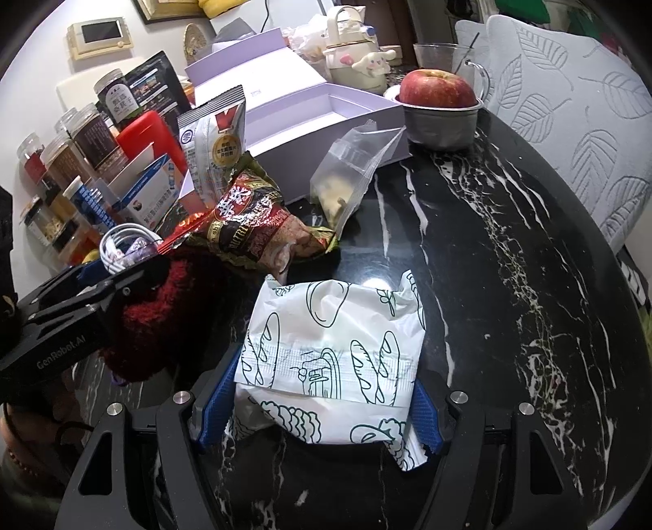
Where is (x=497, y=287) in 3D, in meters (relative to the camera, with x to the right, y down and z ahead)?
(0.104, 0.012, 0.127)

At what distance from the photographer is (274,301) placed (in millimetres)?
104

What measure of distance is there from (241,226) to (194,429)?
0.104 m

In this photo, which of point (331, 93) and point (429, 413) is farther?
point (331, 93)

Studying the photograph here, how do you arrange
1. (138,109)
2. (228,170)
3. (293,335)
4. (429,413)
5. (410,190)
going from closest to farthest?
(429,413)
(293,335)
(228,170)
(410,190)
(138,109)

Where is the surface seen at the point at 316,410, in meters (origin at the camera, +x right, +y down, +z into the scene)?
(-0.003, 0.054, 0.082)

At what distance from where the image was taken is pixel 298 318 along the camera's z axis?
101 mm

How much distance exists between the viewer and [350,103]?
290 mm

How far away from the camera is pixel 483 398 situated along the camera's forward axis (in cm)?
9.3

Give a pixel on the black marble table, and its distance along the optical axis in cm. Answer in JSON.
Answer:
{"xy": [509, 252], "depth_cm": 13.7}

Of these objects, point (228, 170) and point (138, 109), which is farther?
point (138, 109)

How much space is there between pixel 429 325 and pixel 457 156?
18.8cm

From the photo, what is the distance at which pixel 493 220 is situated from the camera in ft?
0.514

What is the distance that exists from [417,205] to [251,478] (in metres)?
0.217

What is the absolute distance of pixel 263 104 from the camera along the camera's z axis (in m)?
0.329

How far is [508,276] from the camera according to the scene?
12.8cm

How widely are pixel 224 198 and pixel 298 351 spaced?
9.8 centimetres

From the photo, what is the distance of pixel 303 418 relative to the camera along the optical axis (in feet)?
0.270
